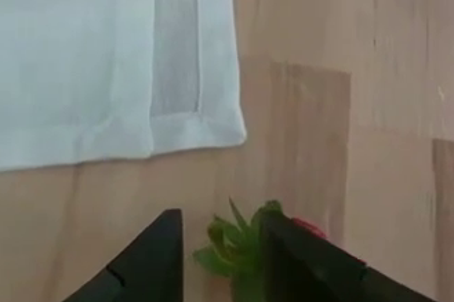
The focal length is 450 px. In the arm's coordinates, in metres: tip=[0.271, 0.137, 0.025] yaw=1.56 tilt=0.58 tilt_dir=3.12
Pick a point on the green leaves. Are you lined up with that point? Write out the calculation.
Green leaves: pixel (225, 248)
Spot straight below the gripper: (221, 236)
Offset right in the image: about 0.002 m
Offset up in the image: about -0.004 m
Image right, in the arm's axes = (cos(yaw), sin(yaw)) = (cos(1.56), sin(1.56)) = (0.011, 1.000)
Image up, in the arm's axes = (-sin(yaw), cos(yaw)) = (-1.000, 0.011)
Move = offset right * image right + offset up * image up = 0.002 * (0.011, 1.000) + (-0.004) * (-1.000, 0.011) = (0.004, 0.002) m
Target = tip + move = (0.271, 0.137) + (0.004, 0.002) = (0.275, 0.139) m
Distance to move = sqrt(0.004^2 + 0.002^2) = 0.004 m
Lined up (within 0.02 m)? 0.004 < 0.02, so yes
